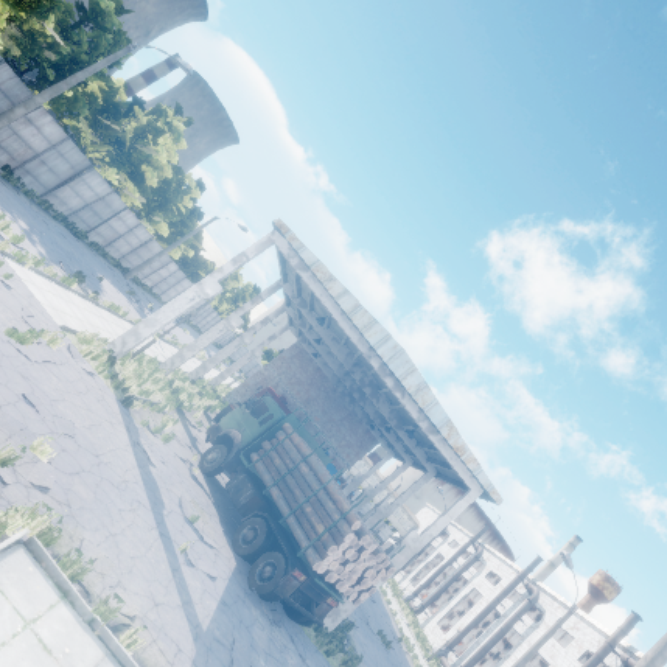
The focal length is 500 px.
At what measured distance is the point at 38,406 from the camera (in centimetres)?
1131

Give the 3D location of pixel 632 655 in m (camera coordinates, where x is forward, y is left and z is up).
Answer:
(28.53, -18.88, -20.37)

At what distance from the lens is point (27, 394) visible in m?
11.2

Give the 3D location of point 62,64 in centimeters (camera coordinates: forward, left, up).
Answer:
(2826, 1376, 1381)

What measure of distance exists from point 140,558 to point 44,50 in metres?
25.7

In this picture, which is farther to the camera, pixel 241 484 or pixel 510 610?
pixel 510 610

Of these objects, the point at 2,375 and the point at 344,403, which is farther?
the point at 344,403

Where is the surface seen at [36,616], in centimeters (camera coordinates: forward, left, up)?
(676, 381, -371)

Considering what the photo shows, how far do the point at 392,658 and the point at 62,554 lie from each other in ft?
76.4

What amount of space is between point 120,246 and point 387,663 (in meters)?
35.1

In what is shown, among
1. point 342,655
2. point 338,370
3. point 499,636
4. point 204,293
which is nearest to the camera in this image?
point 342,655

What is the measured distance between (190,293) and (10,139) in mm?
14563

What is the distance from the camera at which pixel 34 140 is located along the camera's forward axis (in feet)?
91.1

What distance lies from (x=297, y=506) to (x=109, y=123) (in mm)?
26539

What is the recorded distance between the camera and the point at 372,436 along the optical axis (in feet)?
131

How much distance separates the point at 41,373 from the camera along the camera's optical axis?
12.9 meters

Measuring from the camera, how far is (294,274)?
22719mm

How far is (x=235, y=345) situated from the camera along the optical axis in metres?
32.7

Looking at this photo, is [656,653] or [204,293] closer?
[656,653]

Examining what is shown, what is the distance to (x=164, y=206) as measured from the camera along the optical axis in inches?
1781

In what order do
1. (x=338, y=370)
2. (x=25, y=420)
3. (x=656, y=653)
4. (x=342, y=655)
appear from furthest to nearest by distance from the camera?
(x=338, y=370), (x=342, y=655), (x=25, y=420), (x=656, y=653)

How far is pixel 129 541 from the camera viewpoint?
10.4 metres

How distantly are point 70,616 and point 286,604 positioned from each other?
29.3 feet
